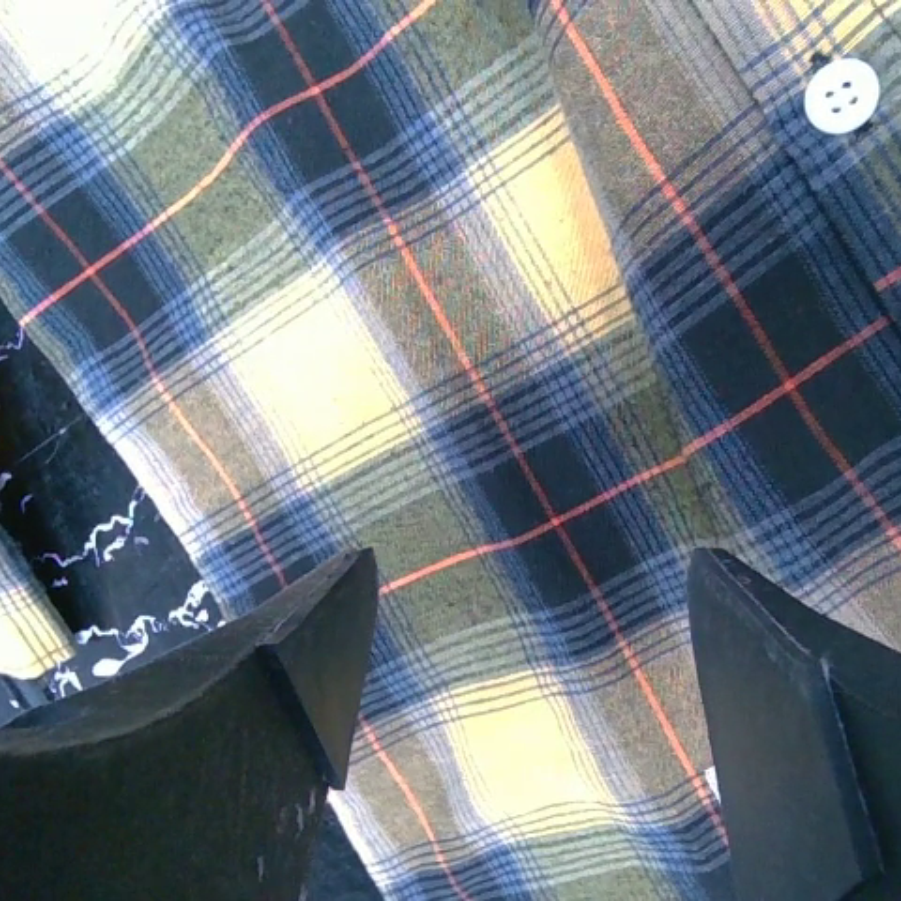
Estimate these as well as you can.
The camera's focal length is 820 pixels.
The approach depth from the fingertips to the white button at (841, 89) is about 2in.
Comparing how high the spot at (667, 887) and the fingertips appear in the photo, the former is lower.
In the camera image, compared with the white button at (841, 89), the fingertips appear lower.
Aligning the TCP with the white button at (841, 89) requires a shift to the right.
